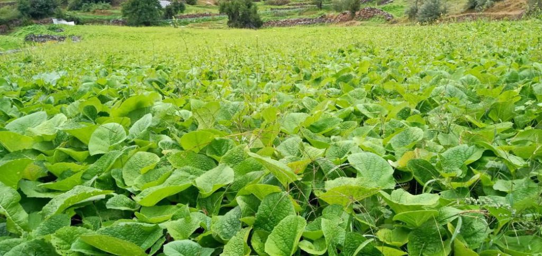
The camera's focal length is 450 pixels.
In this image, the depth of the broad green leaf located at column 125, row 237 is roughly 1.4 meters.
